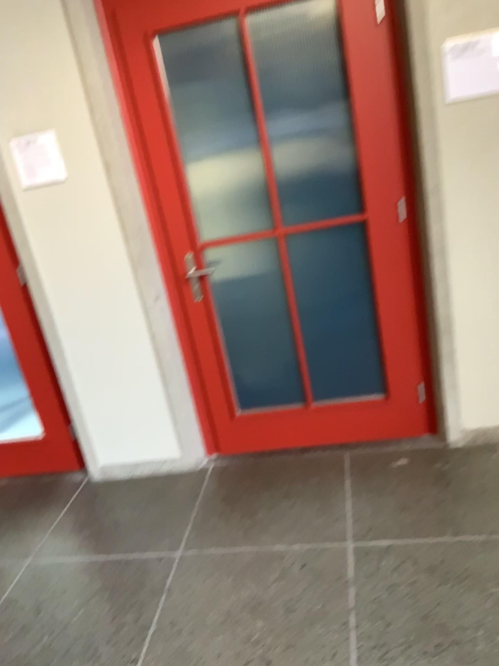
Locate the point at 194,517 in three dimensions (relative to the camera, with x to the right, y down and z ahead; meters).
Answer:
(-0.24, 0.82, 2.46)

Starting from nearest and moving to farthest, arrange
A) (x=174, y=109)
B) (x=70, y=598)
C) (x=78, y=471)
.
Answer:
(x=70, y=598), (x=78, y=471), (x=174, y=109)

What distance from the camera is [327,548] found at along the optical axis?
2.12 m

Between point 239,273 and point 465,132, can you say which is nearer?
point 465,132

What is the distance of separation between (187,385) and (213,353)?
212 mm

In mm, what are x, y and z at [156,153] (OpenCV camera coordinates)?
(-412, -774, 2443)

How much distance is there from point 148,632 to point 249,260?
2.19 metres

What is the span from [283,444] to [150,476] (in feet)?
2.28

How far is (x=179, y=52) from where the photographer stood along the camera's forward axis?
330 centimetres

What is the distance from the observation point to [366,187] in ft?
7.74

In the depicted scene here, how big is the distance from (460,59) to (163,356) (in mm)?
1759

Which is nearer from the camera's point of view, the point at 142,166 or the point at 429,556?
the point at 429,556

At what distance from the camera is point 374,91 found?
2242 millimetres

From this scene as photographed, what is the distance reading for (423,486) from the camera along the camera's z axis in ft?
7.77

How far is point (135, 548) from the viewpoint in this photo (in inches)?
92.2

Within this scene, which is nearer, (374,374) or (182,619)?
(182,619)

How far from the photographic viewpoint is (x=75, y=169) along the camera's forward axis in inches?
96.3

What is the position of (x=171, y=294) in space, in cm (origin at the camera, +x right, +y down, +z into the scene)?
(-37, -18, 265)

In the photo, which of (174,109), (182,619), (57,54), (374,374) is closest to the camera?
(182,619)

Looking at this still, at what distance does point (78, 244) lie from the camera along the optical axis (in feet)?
8.40

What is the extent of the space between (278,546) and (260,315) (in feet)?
5.56

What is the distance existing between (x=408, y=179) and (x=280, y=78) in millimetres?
675

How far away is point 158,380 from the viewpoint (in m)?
2.74
